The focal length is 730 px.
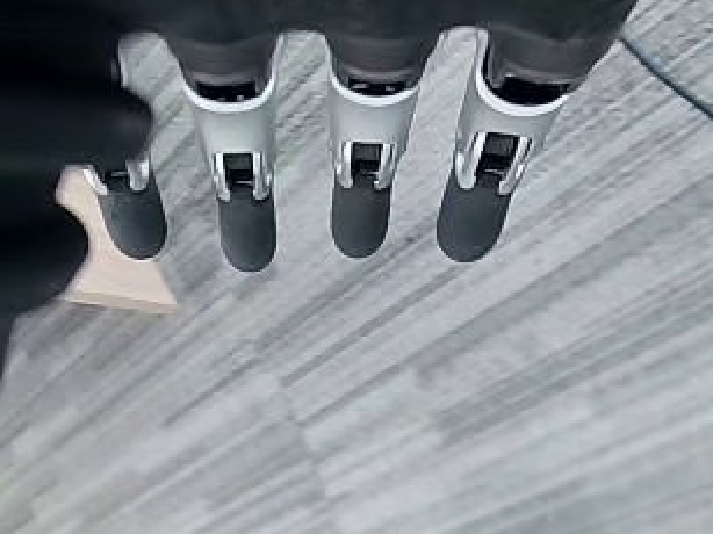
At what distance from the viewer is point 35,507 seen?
3.313ft

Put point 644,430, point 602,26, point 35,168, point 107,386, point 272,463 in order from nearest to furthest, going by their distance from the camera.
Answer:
point 35,168
point 602,26
point 644,430
point 272,463
point 107,386

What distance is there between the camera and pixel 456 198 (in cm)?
18.1

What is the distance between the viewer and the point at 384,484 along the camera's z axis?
0.737 meters

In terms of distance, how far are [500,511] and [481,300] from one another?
19.5 cm

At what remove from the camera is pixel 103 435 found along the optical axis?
3.117 ft

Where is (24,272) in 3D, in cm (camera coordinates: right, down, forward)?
(-3.0, 0.0, 6.3)

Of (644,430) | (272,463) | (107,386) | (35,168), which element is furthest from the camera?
(107,386)

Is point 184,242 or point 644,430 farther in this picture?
point 184,242

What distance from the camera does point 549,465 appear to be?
0.665 meters

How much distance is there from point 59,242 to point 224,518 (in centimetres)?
82.8

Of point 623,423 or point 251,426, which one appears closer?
point 623,423

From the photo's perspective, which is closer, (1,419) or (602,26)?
(602,26)

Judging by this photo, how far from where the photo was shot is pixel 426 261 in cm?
74.7

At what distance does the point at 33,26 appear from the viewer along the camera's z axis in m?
0.056

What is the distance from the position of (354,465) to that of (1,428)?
2.115 ft

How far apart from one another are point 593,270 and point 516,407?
13.1 centimetres

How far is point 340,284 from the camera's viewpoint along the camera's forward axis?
78.9cm

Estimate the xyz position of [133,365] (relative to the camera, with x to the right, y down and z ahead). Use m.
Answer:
(-0.291, 0.125, 0.933)

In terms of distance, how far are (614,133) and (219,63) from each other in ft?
1.956

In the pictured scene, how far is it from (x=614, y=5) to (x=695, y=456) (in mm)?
594

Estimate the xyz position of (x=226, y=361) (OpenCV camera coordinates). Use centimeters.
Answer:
(-15.1, 10.8, 85.5)

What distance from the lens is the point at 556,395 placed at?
672 mm
